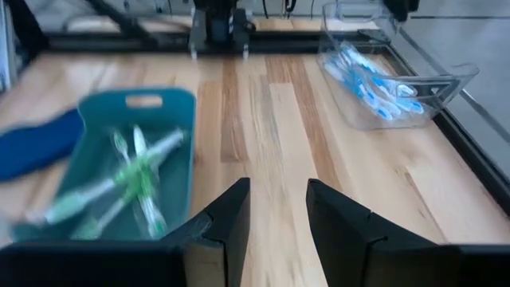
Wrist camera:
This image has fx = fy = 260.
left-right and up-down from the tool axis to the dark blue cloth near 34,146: left 312 mm, then down 70 mm
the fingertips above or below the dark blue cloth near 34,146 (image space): below
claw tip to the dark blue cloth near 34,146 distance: 393 mm
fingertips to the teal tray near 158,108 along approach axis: 250 mm
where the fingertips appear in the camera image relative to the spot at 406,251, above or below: above
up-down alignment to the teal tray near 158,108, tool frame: down 23 mm
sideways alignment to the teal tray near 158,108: left 143 mm
